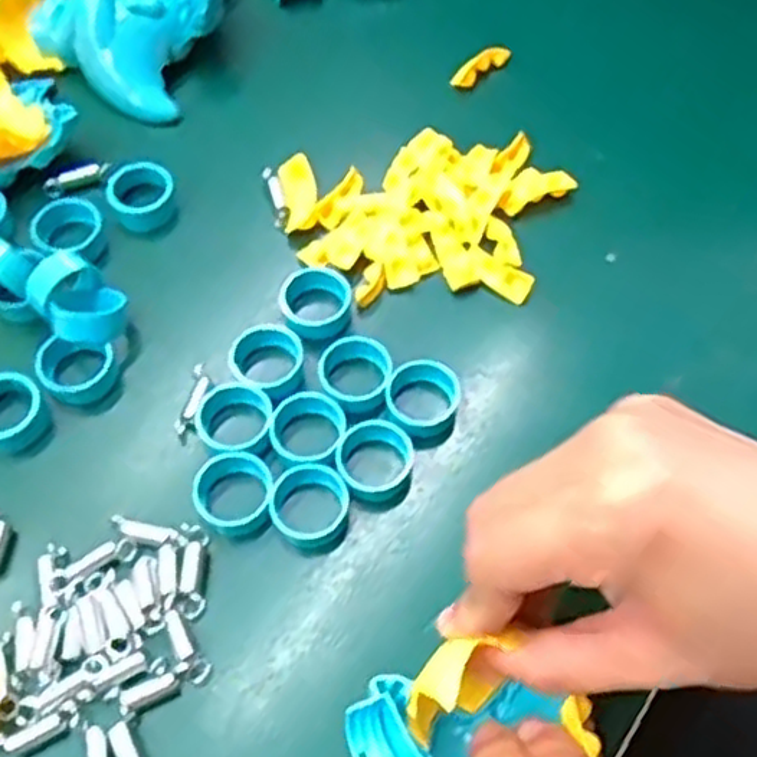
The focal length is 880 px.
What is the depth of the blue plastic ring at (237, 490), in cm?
29.5
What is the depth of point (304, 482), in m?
0.29
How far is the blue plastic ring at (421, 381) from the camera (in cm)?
31.4
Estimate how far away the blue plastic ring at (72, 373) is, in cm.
31.5
